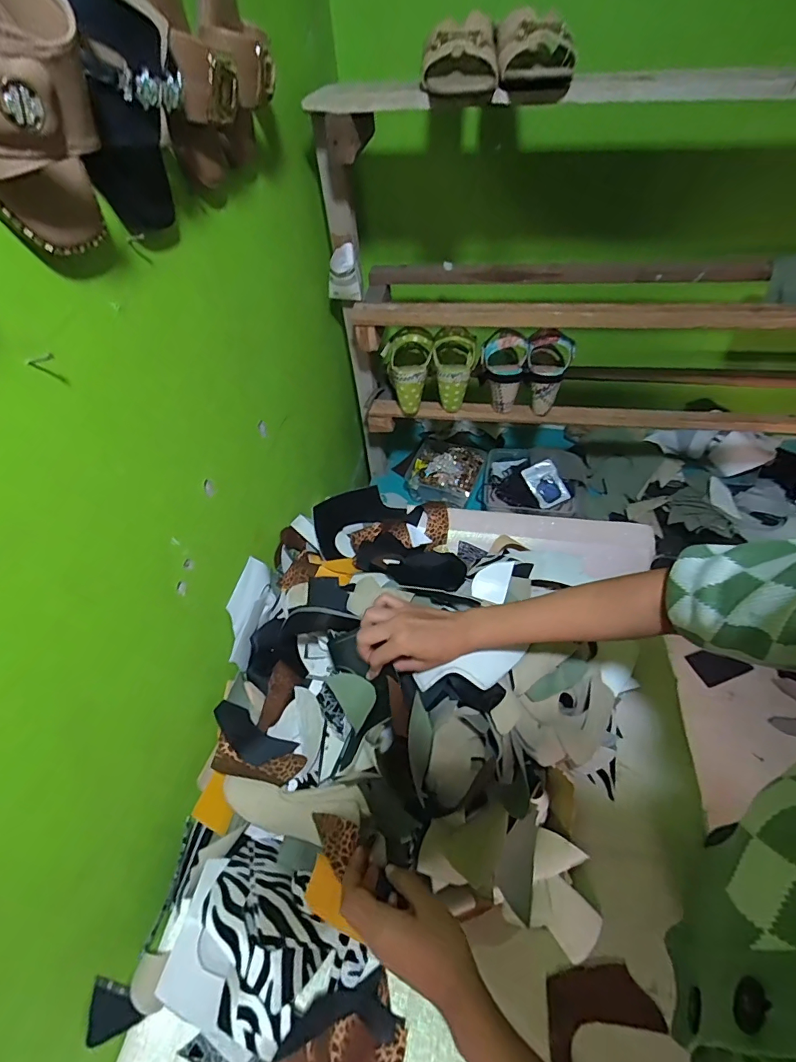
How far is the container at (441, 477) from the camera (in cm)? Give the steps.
Endpoints: (448, 440), (421, 502)
Actual size ~ 16.2 cm
Size in pixels = sqrt((448 - 421)**2 + (502 - 440)**2) = 68 px
Focal length ~ 450 px
Depth = focal length * actual size / size in pixels = 450 * 16.2 / 68 = 107.2 cm
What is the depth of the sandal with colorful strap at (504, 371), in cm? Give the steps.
Endpoints: (504, 328), (504, 413)
Actual size ~ 15.8 cm
Size in pixels = 413 - 328 = 85 px
Depth = focal length * actual size / size in pixels = 450 * 15.8 / 85 = 83.6 cm
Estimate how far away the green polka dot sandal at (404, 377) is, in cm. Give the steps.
Endpoints: (423, 328), (404, 414)
Actual size ~ 17.0 cm
Size in pixels = sqrt((423 - 404)**2 + (414 - 328)**2) = 88 px
Depth = focal length * actual size / size in pixels = 450 * 17.0 / 88 = 86.9 cm
